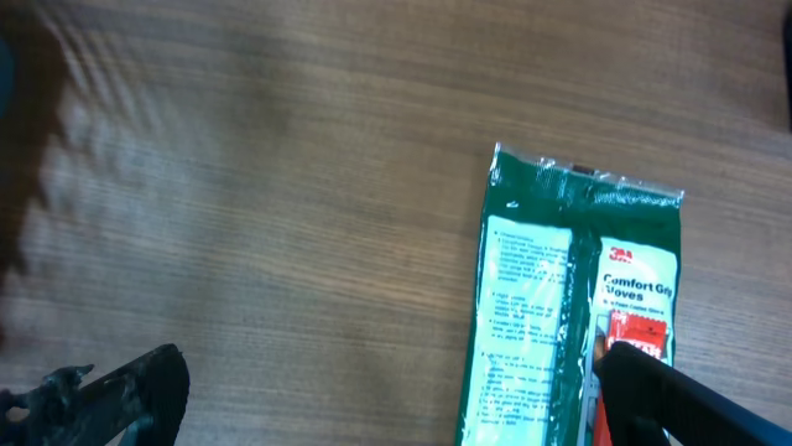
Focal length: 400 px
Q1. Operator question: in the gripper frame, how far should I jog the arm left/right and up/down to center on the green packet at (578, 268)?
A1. Move the gripper 0.107 metres right and 0.055 metres down.

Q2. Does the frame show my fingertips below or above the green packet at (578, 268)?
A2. The fingertips appear below the green packet at (578, 268) in the frame.

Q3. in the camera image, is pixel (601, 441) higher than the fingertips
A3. No.

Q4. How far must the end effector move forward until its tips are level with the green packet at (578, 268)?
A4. About 0.130 metres, forward only.

